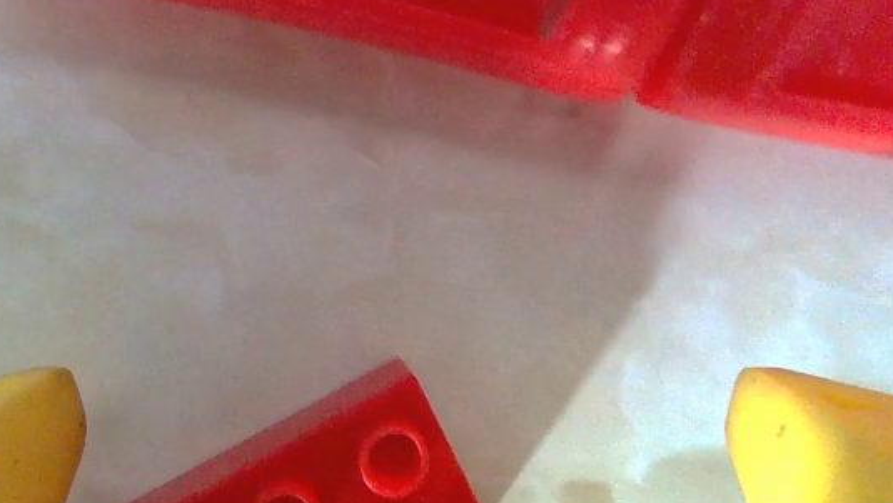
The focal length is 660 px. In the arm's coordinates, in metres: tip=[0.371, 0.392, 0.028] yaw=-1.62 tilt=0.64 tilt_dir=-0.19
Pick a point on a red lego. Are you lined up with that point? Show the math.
Red lego: at (312, 490)
Spot straight below the gripper: (408, 402)
Error right in the picture: about -0.013 m
Error up in the picture: about -0.011 m
Picture right, in the arm's axes = (cos(yaw), sin(yaw)) = (cos(-1.62), sin(-1.62)) = (-0.049, -0.999)
Picture up, in the arm's axes = (-sin(yaw), cos(yaw)) = (0.999, -0.049)
Move = error right * picture right + error up * picture up = -0.013 * (-0.049, -0.999) + (-0.011) * (0.999, -0.049) = (-0.010, 0.014) m
Goal = tip + move = (0.371, 0.392) + (-0.010, 0.014) = (0.361, 0.406) m
Length of the move = sqrt((-0.010)^2 + 0.014^2) = 0.017 m
Lined up (within 0.02 m)? 0.017 < 0.02, so yes
